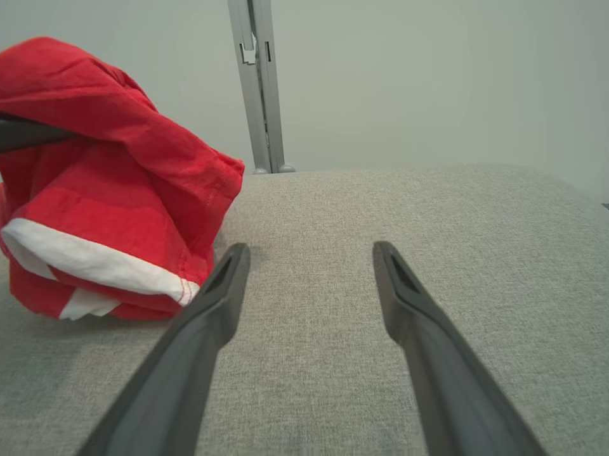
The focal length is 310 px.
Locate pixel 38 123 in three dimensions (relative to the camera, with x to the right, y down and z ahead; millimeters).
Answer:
(-125, -49, 140)

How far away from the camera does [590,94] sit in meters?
0.622

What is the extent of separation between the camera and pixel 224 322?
0.085 m

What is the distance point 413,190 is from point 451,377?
0.315 metres

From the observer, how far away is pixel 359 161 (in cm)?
71.4

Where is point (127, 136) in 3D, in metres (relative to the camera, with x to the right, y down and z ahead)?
(-0.089, -0.047, 0.155)

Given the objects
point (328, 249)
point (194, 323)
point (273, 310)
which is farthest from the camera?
point (328, 249)

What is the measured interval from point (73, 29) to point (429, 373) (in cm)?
73.4

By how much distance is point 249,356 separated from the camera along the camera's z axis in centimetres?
19.1

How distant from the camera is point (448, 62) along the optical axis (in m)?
0.580

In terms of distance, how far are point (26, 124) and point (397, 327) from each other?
178 millimetres

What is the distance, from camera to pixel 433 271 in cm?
24.6

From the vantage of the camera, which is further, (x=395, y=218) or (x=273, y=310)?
(x=395, y=218)

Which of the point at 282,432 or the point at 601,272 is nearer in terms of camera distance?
the point at 282,432

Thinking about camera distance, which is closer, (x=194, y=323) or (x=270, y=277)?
(x=194, y=323)

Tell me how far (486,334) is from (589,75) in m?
0.697

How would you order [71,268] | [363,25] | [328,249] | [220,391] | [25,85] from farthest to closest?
[363,25] → [328,249] → [220,391] → [71,268] → [25,85]

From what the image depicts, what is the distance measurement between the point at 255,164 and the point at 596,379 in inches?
25.20

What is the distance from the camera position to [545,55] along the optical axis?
565 mm

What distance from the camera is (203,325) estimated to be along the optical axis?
0.251 ft

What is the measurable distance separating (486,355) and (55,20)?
0.767 metres

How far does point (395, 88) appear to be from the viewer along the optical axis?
24.23 inches

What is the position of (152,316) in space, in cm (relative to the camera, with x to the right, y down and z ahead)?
(-10.0, 5.9, 20.5)
